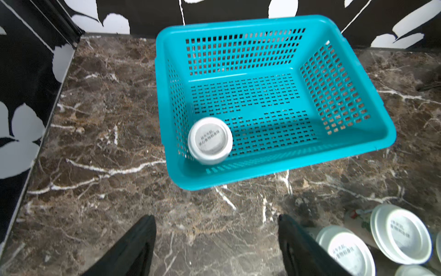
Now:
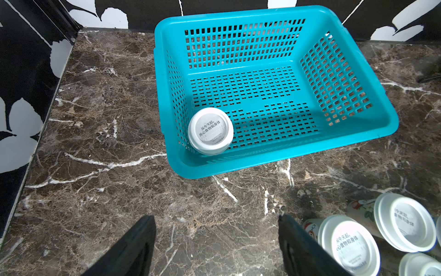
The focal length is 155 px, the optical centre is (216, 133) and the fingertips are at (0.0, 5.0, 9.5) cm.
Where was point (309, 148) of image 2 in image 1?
[307, 160]
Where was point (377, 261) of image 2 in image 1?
[372, 272]
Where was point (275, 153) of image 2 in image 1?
[275, 164]
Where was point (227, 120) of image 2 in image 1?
[226, 130]
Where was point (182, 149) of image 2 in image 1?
[181, 159]
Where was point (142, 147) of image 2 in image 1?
[143, 153]
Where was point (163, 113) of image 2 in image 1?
[162, 124]
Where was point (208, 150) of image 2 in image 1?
[208, 160]
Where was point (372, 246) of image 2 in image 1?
[368, 257]
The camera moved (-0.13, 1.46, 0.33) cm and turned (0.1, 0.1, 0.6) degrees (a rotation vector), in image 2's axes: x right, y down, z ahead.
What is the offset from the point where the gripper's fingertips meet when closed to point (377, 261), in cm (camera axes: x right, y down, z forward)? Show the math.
Match in image 1: (372, 272)
Lens distortion: small, but non-square pixels can throw off triangulation
Depth by eye ≈ 19.5 cm
Right of the camera ≈ 20.3 cm
Down from the camera ≈ 15.0 cm
Offset = (right, down, depth) − fingertips = (20.3, 15.0, 19.5) − (0.0, 5.0, 9.5) = (20.3, 10.0, 10.0) cm
Between the fingers? no
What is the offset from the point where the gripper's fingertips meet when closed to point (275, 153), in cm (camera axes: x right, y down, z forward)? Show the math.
Match in image 1: (275, 164)
Lens distortion: small, but non-square pixels can throw off triangulation
Depth by eye ≈ 20.4 cm
Right of the camera ≈ 7.8 cm
Down from the camera ≈ 2.4 cm
Offset = (right, down, depth) − fingertips = (7.8, 2.4, 20.4) − (0.0, 5.0, 9.5) = (7.8, -2.6, 10.9) cm
Between the fingers? no
